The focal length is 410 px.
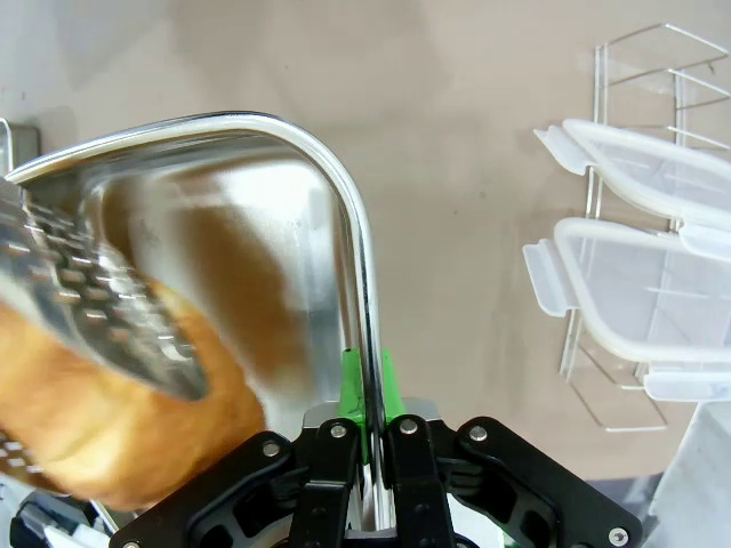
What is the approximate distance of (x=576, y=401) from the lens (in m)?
0.366

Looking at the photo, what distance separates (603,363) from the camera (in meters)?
0.351

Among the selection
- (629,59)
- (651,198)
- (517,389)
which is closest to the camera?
(651,198)

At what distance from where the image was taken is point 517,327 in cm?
35.2

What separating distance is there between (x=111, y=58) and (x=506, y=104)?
1.248 feet

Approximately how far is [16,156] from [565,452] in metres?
0.675

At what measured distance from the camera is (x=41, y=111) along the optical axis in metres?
0.344

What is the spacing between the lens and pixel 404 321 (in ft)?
1.191

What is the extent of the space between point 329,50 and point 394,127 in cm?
8.5

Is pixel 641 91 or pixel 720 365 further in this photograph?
pixel 641 91

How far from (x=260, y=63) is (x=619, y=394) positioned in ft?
1.514

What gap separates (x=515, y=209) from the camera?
0.325 meters

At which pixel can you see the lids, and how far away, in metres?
(641,285), 0.323 metres

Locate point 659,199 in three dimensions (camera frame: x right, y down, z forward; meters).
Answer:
(0.144, -0.041, 0.165)

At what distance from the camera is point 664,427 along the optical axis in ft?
1.191

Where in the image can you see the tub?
(286, 206)

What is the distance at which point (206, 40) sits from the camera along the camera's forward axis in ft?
1.019

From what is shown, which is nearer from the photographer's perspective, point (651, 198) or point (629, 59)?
point (651, 198)

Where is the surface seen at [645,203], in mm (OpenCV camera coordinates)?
(136, -39, 168)
